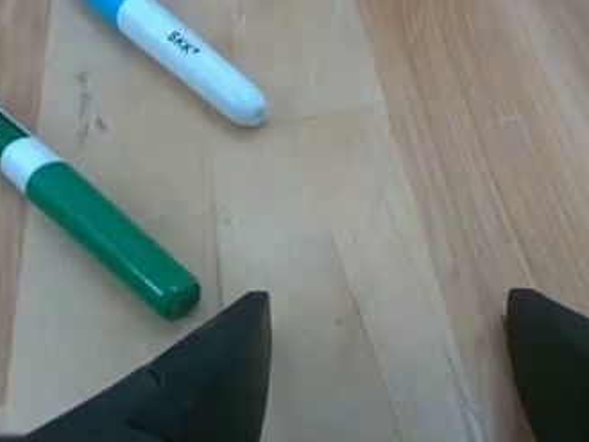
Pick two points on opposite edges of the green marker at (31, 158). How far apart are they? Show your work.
Physical span ≈ 1.1 cm
Edges: (11, 182), (43, 144)
Span in pixels = √((43 - 11)² + (182 - 144)²) = 50 px
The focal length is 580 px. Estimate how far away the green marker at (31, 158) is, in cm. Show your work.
Depth = focal length · physical span / span in pixels = 580 · 1.1 / 50 = 12.8 cm
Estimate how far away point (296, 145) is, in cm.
13.7
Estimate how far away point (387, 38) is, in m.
0.152
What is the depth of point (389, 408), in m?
0.105
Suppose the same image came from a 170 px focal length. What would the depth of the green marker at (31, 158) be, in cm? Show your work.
Depth = focal length · physical span / span in pixels = 170 · 1.1 / 50 = 3.7 cm
